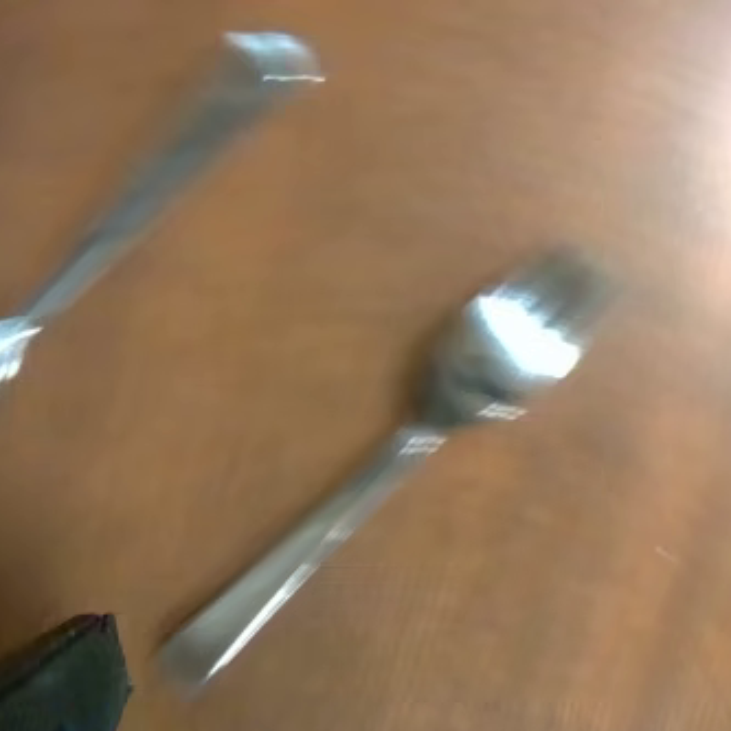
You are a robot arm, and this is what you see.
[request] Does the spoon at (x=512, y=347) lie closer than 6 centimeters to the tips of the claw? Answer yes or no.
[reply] no
